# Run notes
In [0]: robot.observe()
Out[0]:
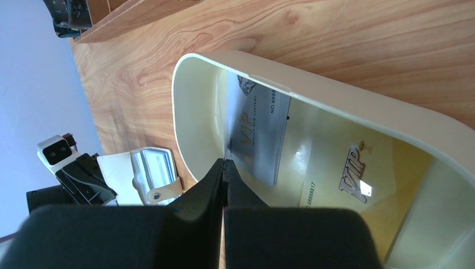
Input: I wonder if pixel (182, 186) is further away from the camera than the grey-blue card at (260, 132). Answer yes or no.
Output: Yes
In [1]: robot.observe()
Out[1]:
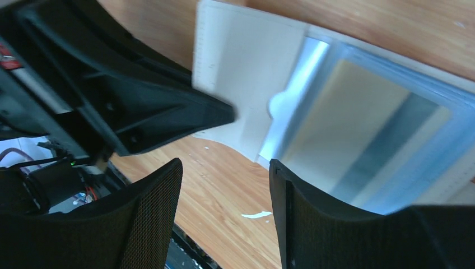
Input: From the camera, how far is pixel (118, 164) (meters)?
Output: 0.333 m
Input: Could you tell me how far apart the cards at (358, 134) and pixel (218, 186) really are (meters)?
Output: 0.134 m
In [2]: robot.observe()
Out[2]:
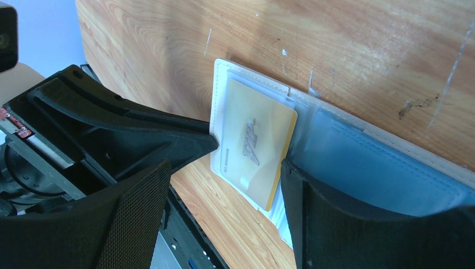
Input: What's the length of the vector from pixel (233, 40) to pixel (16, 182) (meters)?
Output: 0.186 m
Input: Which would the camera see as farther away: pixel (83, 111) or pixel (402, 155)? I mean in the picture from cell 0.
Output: Pixel (83, 111)
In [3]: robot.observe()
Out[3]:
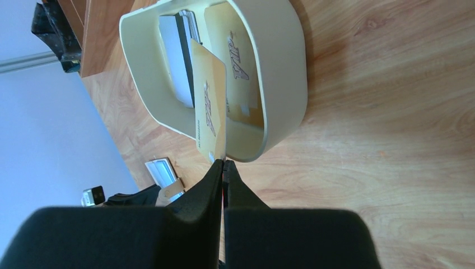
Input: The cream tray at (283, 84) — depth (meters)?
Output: 0.117 m
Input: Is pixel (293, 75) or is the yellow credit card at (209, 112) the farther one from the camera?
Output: The yellow credit card at (209, 112)
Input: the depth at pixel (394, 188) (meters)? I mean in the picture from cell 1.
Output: 0.136 m
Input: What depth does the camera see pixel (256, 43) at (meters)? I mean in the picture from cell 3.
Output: 0.101 m
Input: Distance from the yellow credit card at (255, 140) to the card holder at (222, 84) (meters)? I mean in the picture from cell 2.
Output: 0.044 m
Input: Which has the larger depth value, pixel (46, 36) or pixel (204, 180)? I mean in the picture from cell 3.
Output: Pixel (46, 36)
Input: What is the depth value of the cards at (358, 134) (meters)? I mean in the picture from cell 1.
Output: 0.137 m
